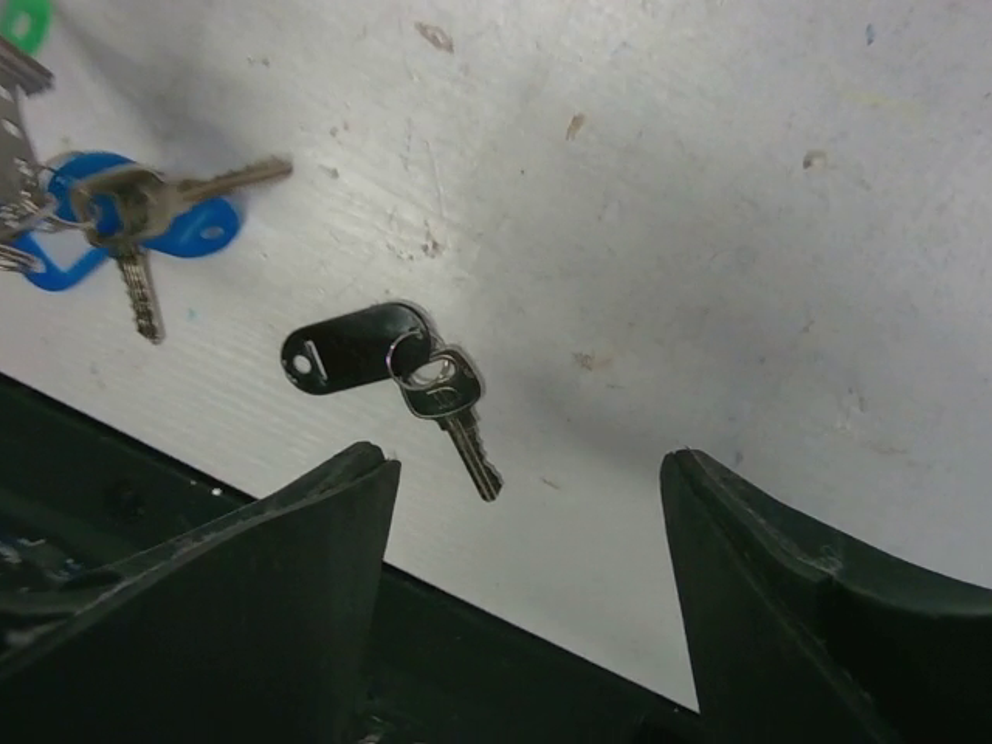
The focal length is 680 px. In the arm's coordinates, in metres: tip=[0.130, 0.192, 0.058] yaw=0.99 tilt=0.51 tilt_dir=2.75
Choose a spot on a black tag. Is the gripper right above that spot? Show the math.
Black tag: pixel (335, 349)
Spot straight below the gripper: (546, 365)
Error right in the picture ~ -0.063 m
Error up in the picture ~ 0.004 m
Picture right, in the arm's axes = (cos(yaw), sin(yaw)) = (cos(0.99), sin(0.99)) = (0.549, 0.836)
Picture up, in the arm's axes = (-sin(yaw), cos(yaw)) = (-0.836, 0.549)
Move = error right * picture right + error up * picture up = -0.063 * (0.549, 0.836) + 0.004 * (-0.836, 0.549) = (-0.038, -0.050) m
Goal = tip + move = (0.130, 0.192) + (-0.038, -0.050) = (0.092, 0.142) m
Length of the move = sqrt((-0.038)**2 + (-0.050)**2) = 0.063 m
Lined up (within 0.02 m)? 0.063 >= 0.02, so no
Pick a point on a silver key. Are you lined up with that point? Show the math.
Silver key: pixel (439, 399)
Spot straight below the gripper: (546, 365)
Error right in the picture ~ -0.033 m
Error up in the picture ~ -0.011 m
Picture right, in the arm's axes = (cos(yaw), sin(yaw)) = (cos(0.99), sin(0.99)) = (0.549, 0.836)
Picture up, in the arm's axes = (-sin(yaw), cos(yaw)) = (-0.836, 0.549)
Move = error right * picture right + error up * picture up = -0.033 * (0.549, 0.836) + (-0.011) * (-0.836, 0.549) = (-0.009, -0.034) m
Goal = tip + move = (0.130, 0.192) + (-0.009, -0.034) = (0.121, 0.158) m
Length of the move = sqrt((-0.009)**2 + (-0.034)**2) = 0.035 m
Lined up (within 0.02 m)? 0.035 >= 0.02, so no
